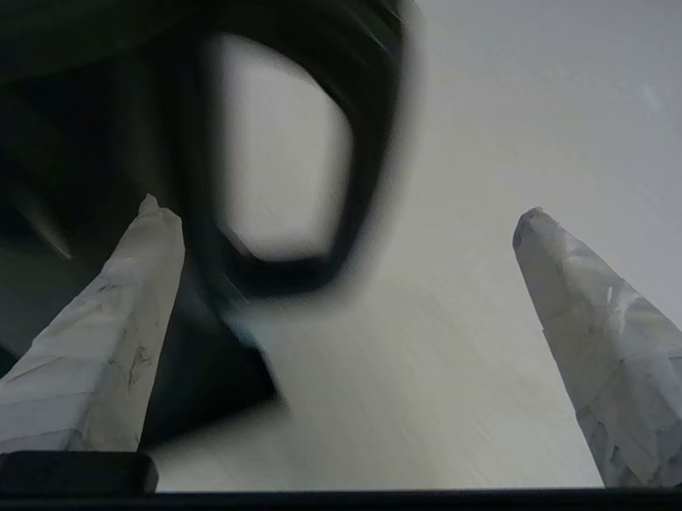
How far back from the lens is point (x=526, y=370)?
31.4 cm.
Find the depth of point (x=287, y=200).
36.0 cm.
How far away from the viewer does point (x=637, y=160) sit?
47.6 cm.
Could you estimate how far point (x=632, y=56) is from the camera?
60.6 cm.
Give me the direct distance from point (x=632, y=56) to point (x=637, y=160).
21.9 cm.
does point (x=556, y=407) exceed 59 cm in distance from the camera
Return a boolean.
False
